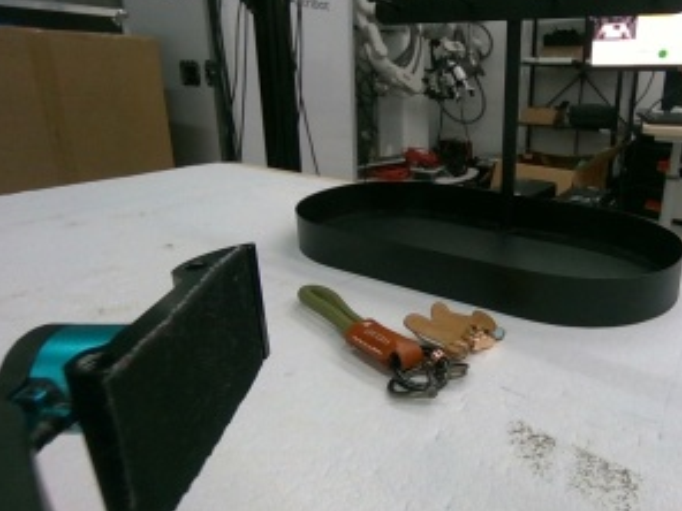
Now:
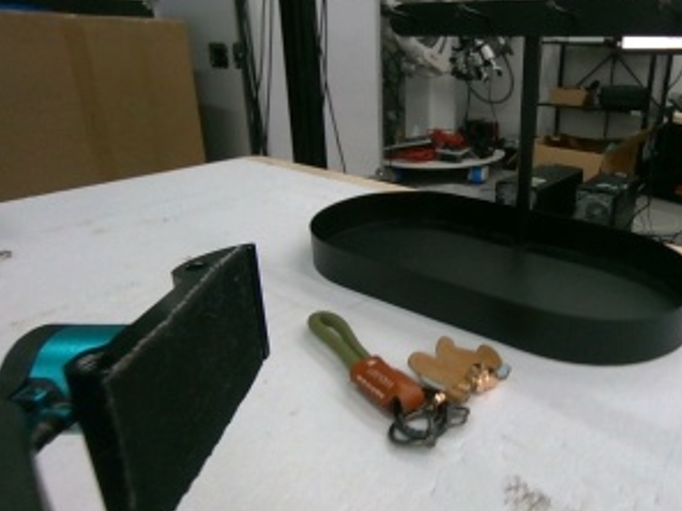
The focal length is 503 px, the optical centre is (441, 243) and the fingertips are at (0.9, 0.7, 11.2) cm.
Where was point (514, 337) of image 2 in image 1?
[507, 304]
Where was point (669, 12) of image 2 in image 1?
out of view
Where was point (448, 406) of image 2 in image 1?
[446, 362]
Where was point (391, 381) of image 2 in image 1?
[388, 339]
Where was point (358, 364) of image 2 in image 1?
[353, 327]
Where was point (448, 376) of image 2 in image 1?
[445, 335]
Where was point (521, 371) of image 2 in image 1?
[516, 334]
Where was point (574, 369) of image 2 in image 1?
[568, 331]
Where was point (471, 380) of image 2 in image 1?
[468, 339]
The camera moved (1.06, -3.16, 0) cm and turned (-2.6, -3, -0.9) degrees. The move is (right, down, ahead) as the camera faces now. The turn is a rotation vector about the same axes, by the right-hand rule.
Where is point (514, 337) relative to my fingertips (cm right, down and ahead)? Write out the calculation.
In image 1: (507, 304)
Lens distortion: small
Corrected for the turn = (507, 304) rotated by (2.6, 3, 0.9) degrees = (533, 283)
Shift in y = 283 - 337 = -54 px
Pixels from centre = 283 - 243 = 40 px
Depth = (focal length · move down - pixels from centre · move ahead) / shift = (503 · (-3.16) - 40 · 0) / (-54) = (-1589.48 - 0) / (-54) = -1589.48 / (-54) = 29.4 cm
Right of the camera = (x - centre x) · depth / focal length = (514 - 441) · 29.4 / 503 = 4.3 cm
Down from the camera = (y - centre y) · depth / focal length = (337 - 243) · 29.4 / 503 = 5.5 cm
From the fingertips = (right, down, depth) - fingertips = (4.3, 5.5, 29.4) - (0.9, 0.7, 11.2) = (3.4, 4.8, 18.2) cm
Between the fingers? no
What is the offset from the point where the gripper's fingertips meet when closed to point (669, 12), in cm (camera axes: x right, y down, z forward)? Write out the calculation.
In image 1: out of view, so can't triangulate
Estimated depth ≈ 29.7 cm
Right of the camera ≈ 13.6 cm
Down from the camera ≈ -13.8 cm
From the fingertips = (right, down, depth) - fingertips = (13.6, -13.8, 29.7) - (0.9, 0.7, 11.2) = (12.7, -14.5, 18.5) cm
Between the fingers? no
